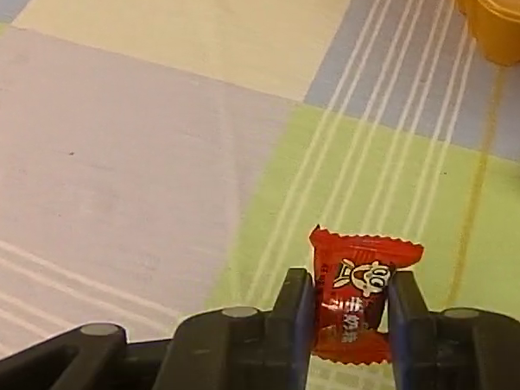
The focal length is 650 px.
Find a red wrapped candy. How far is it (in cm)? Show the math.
Location: (358, 303)
Endpoints: (349, 364), (367, 235)
Size in the image = √((367 - 349)² + (364 - 235)²) = 130 px
Physical size ≈ 3.3 cm
Distance = focal length × physical size / size in the image = 650 × 3.3 / 130 = 16.5 cm
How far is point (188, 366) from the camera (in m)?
0.08
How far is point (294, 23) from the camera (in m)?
0.29
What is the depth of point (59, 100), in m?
0.25
